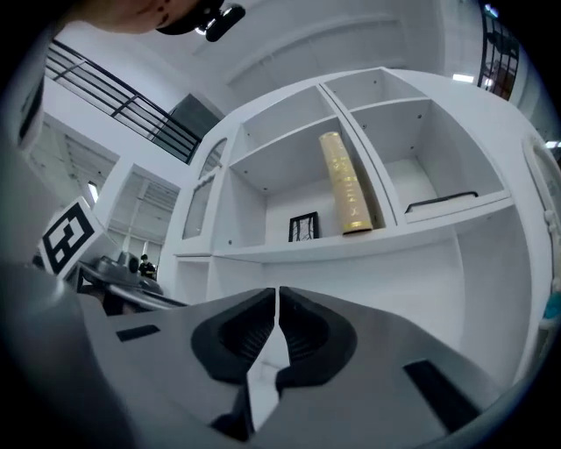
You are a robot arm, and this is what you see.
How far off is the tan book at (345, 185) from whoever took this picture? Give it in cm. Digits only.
19.6
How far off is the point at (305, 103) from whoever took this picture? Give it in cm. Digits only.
46.9
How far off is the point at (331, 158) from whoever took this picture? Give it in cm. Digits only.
22.6
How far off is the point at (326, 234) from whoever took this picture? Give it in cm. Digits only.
42.9
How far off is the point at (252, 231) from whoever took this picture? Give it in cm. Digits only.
49.7
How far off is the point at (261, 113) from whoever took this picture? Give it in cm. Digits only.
52.2
